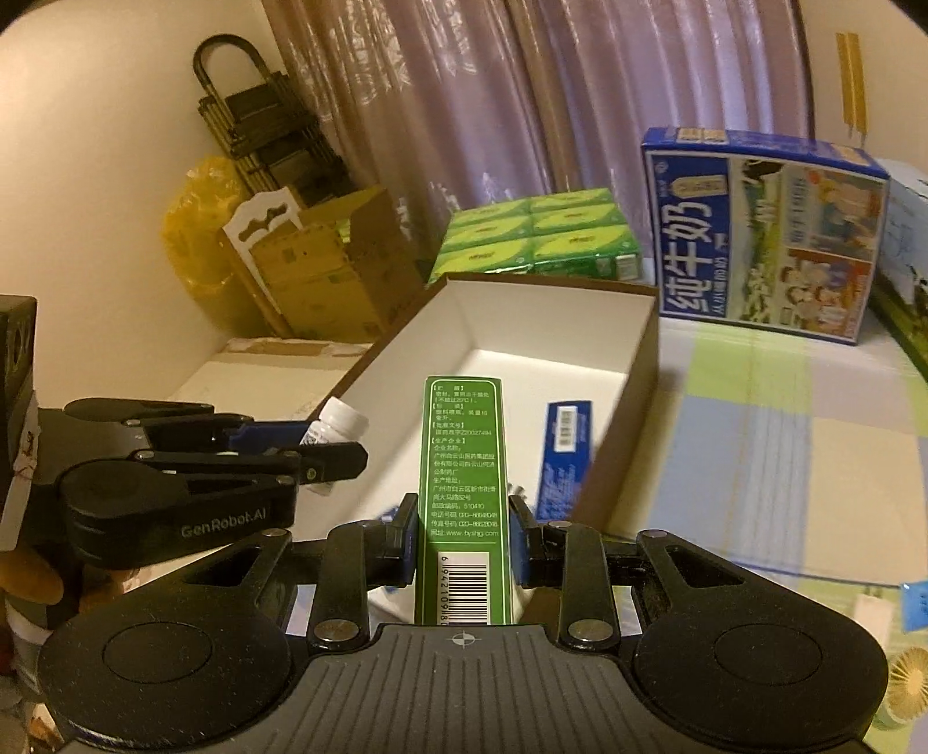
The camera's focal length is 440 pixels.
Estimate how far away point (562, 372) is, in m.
0.487
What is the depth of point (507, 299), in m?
0.467
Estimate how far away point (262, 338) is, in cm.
144.3
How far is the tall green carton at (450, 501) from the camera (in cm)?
13.3
